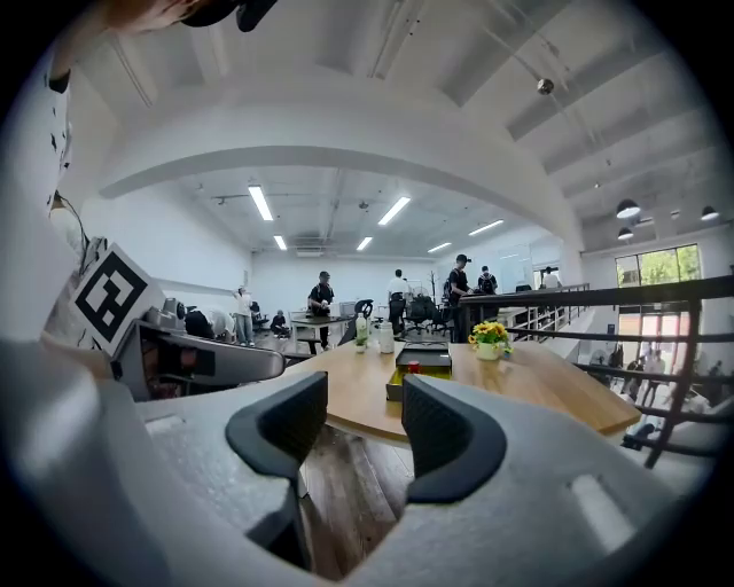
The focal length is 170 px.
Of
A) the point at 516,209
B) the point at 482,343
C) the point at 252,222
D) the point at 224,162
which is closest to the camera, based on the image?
the point at 482,343

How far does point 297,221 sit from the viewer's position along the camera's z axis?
4.590 m

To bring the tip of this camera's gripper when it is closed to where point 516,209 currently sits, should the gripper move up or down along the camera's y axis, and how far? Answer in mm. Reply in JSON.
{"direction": "up", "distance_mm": 1200}

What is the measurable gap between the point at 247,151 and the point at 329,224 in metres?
4.160

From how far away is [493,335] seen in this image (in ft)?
2.104

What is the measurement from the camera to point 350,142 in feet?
3.508

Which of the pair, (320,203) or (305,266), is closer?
(320,203)

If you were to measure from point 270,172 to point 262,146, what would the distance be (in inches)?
87.64

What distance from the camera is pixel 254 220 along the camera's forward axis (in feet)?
13.280

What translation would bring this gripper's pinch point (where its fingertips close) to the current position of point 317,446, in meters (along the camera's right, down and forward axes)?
(-0.345, 1.082, 0.883)

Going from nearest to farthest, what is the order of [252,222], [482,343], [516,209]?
[482,343] → [516,209] → [252,222]

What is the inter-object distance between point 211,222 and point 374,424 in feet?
16.218

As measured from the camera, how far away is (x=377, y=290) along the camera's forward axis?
6.041m

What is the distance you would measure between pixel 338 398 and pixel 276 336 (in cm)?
523.4

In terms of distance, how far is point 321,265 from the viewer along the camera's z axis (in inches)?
230.89

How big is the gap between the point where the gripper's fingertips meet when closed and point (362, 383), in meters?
0.556

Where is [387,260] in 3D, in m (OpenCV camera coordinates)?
(0.792, -1.116, 6.218)

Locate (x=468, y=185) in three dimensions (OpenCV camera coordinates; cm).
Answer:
(106.6, -110.0, 147.1)

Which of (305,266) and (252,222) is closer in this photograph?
(252,222)

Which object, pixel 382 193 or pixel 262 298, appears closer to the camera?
pixel 382 193

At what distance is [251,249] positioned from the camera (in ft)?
17.722

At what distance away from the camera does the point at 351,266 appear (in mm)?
5982

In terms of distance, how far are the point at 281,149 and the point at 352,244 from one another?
4.974 meters

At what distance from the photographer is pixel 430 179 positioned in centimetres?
142.9

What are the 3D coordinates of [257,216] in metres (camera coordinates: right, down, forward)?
(-2.810, -1.965, 3.884)

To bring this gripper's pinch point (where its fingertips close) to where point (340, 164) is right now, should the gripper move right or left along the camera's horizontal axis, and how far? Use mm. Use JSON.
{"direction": "left", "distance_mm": 198}

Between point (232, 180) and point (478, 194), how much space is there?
397.0cm
